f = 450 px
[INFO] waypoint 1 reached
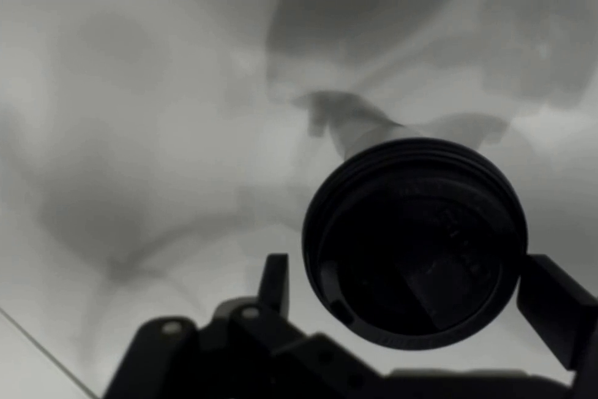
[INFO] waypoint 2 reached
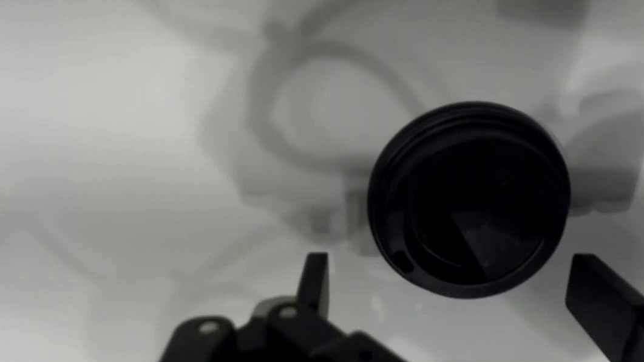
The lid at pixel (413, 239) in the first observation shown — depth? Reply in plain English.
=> It's roughly 15.2 cm from the lens.
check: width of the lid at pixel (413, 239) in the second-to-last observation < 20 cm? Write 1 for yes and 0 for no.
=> 1
